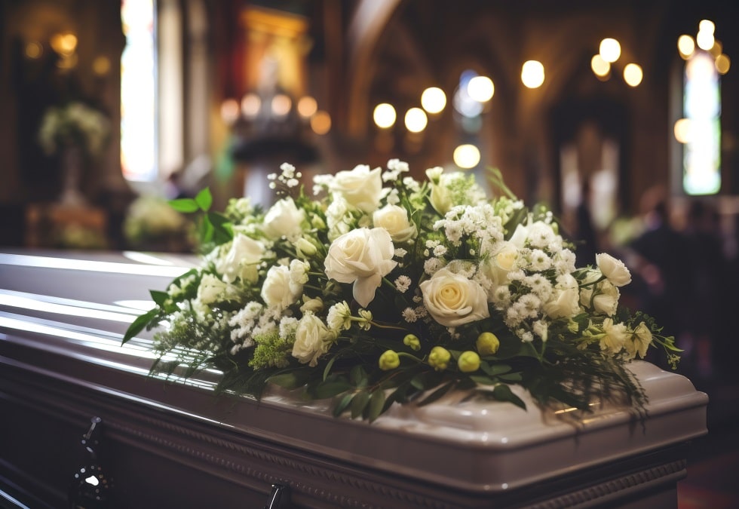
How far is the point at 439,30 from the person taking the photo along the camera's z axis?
1594 cm

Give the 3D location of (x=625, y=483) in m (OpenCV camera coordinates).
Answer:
(0.43, 0.39, 1.23)

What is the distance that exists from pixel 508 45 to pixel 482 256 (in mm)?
16237

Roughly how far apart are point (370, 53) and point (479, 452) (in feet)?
40.7

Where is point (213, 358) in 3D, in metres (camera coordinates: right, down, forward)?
(-0.30, 0.20, 1.41)

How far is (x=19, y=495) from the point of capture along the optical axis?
2.13 meters

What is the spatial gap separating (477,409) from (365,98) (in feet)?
41.9

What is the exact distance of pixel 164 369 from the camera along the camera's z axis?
4.90 ft

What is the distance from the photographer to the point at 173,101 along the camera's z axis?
41.6ft

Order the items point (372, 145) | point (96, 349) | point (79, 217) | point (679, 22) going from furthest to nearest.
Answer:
point (372, 145) > point (679, 22) > point (79, 217) > point (96, 349)

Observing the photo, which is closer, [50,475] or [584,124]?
[50,475]

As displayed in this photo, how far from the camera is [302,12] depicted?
1296 cm

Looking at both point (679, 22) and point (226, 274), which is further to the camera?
point (679, 22)

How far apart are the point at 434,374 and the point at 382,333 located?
156mm

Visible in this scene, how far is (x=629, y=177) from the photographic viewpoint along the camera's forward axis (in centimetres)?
1560

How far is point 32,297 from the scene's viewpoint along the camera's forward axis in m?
2.35

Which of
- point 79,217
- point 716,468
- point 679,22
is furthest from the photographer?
point 679,22

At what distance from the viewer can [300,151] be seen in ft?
28.9

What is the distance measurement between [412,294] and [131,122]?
1181 centimetres

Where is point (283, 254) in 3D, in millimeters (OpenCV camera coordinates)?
(-175, 0, 1487)

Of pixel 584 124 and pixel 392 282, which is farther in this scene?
pixel 584 124

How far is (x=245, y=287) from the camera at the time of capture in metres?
1.49

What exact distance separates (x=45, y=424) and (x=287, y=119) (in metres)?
7.27
